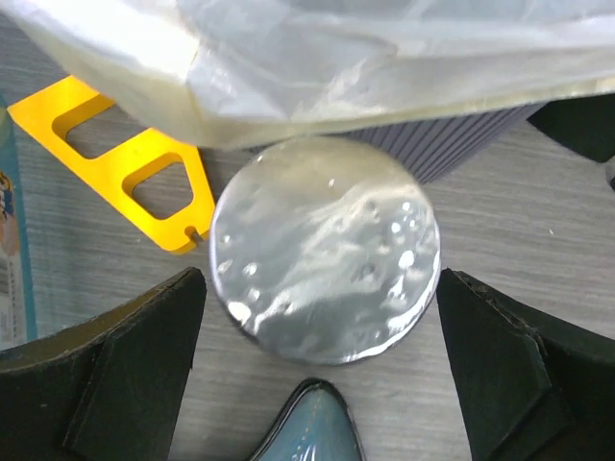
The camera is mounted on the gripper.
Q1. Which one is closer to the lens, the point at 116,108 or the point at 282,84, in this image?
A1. the point at 282,84

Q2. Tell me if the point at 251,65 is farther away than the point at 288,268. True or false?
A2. false

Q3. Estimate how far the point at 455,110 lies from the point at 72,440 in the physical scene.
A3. approx. 4 in

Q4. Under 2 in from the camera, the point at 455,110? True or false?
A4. false

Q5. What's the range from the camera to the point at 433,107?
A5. approx. 3 in

